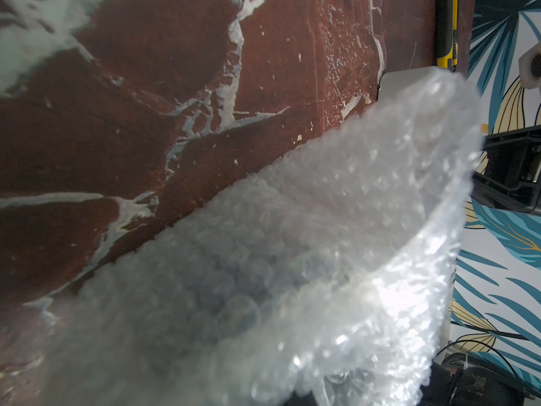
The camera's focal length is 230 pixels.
Seen from the camera, point <28, 219> lies at a depth of 4 in.
The depth at point <359, 17> is 8 in.
Of point <519, 147> and point <116, 201>, the one in front from the camera's view is point <116, 201>.
Point <51, 284> lies at a distance from point <537, 166> of about 13 in.
